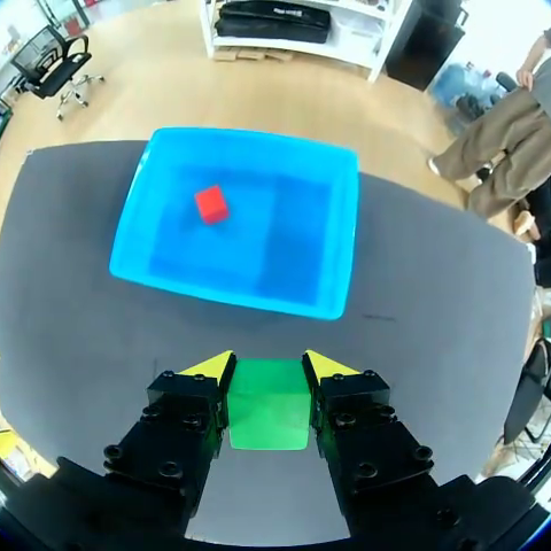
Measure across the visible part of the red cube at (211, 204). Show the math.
Physical size ≈ 3.0 cm
Edges: (198, 210), (224, 200)
Size in the image = √((224 − 198)² + (210 − 200)²) = 28 px
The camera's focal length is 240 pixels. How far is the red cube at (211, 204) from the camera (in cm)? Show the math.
Depth = focal length × physical size ÷ size in the image = 240 × 3.0 ÷ 28 = 25.7 cm
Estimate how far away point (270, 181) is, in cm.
28.4
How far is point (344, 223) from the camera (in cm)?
21.6
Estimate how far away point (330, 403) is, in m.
0.07
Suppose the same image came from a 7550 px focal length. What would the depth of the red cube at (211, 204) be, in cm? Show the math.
Depth = focal length × physical size ÷ size in the image = 7550 × 3.0 ÷ 28 = 808.9 cm
